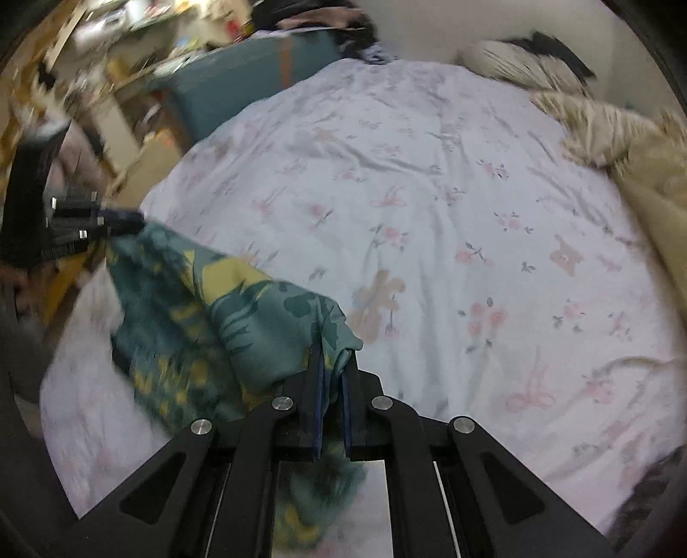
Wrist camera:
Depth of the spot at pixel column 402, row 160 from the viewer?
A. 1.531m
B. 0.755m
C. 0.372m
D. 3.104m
C
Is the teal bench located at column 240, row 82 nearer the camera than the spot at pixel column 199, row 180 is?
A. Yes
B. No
B
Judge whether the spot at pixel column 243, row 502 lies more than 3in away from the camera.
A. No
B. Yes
A
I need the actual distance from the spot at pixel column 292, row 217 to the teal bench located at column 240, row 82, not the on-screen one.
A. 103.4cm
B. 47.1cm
B
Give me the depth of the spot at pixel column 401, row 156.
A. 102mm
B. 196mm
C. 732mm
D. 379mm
D
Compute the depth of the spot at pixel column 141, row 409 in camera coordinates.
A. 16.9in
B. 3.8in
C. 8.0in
C
